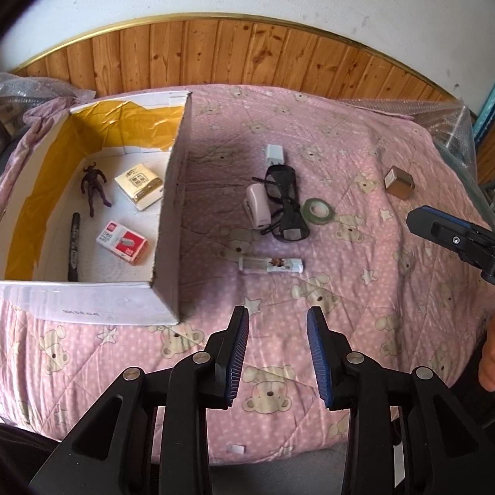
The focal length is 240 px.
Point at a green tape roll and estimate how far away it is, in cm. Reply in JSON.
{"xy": [317, 210], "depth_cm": 36.0}
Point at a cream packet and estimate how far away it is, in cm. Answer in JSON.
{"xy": [139, 185], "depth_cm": 28.4}
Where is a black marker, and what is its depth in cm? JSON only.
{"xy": [74, 248], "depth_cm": 23.0}
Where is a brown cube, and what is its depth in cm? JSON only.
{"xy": [399, 182], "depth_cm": 41.1}
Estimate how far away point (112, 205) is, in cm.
28.7
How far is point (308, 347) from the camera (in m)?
0.26
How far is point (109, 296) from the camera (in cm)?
14.2
